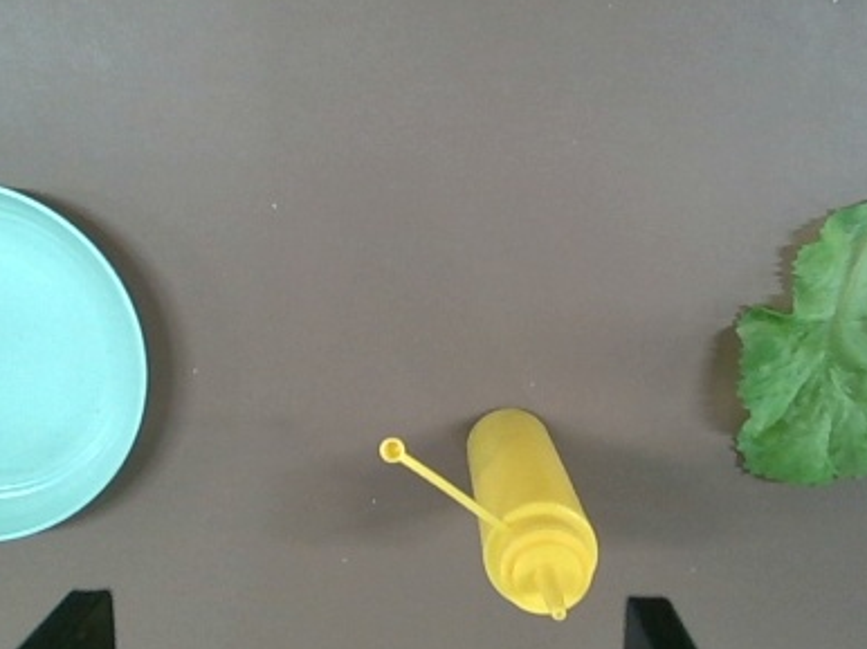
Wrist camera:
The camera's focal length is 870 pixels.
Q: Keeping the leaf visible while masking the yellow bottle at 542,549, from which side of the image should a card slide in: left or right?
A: left
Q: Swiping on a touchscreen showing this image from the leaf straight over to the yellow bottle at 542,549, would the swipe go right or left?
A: left
